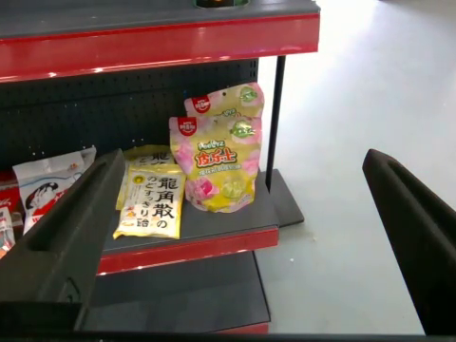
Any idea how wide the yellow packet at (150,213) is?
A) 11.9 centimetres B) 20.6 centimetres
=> A) 11.9 centimetres
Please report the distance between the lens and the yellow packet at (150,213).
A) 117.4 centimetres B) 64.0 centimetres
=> B) 64.0 centimetres
